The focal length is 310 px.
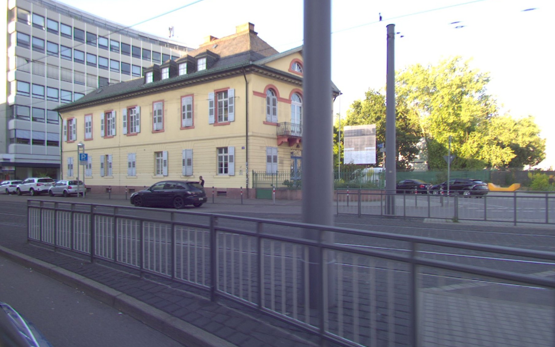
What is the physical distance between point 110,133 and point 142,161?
5.85 m

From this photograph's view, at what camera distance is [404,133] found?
170ft

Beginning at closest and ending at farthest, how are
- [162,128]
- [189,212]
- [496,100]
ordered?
[189,212], [162,128], [496,100]

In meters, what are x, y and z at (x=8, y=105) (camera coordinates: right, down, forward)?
(-36.68, -8.97, 40.96)

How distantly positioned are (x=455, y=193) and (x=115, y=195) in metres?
28.1

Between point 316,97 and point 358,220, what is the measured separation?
7.53 m

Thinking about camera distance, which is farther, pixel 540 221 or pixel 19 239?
pixel 540 221

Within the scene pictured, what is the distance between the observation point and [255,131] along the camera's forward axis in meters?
21.4

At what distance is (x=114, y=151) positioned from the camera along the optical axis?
28.8m

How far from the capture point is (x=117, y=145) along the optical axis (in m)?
28.5

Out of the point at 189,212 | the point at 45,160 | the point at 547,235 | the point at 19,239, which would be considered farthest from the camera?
the point at 45,160

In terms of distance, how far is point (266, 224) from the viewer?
9299mm

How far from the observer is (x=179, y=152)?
24.5m

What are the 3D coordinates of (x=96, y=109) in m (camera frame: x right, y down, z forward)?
(-18.20, -6.28, 30.35)

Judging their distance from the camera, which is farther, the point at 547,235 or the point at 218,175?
the point at 218,175

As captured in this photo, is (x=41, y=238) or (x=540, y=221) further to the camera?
(x=540, y=221)

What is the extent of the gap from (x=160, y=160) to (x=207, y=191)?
12825mm

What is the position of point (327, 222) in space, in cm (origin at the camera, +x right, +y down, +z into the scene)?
(160, 152, 985)

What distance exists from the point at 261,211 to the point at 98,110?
24.9 m

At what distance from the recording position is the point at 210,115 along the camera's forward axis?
74.9 ft

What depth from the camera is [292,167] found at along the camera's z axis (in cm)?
2440

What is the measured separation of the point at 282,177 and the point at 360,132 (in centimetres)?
2964

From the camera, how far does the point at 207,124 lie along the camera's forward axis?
2309 cm
